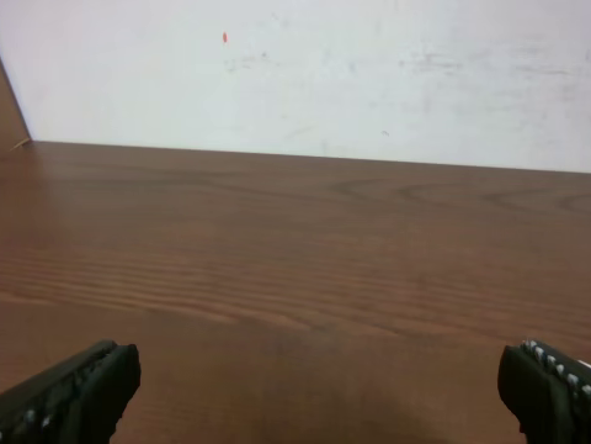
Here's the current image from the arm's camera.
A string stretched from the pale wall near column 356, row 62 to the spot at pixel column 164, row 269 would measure 0.37 metres.
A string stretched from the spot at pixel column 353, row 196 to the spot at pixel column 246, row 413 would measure 0.31 metres.
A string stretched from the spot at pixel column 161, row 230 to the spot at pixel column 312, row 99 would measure 0.28 metres.
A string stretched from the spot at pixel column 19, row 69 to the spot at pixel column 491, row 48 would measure 0.69 metres.
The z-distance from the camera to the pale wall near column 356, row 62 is 0.54 metres.
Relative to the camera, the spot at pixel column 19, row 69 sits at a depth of 0.63 metres.
